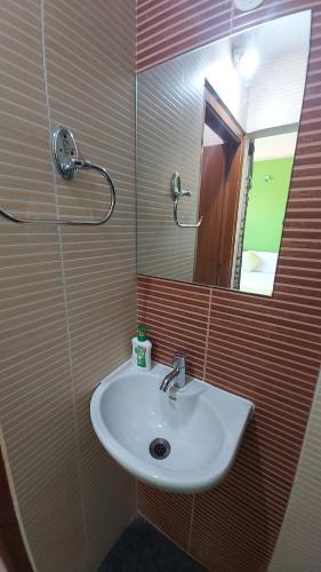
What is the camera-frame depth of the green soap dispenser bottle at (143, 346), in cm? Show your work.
Opposite edges: (141, 323), (141, 369)
Physical size across the line of sight ≈ 17.8 cm
Apparent size = 369 − 323 = 46 px
Focal length ≈ 240 px
Distance = focal length × physical size / apparent size = 240 × 17.8 / 46 = 92.9 cm
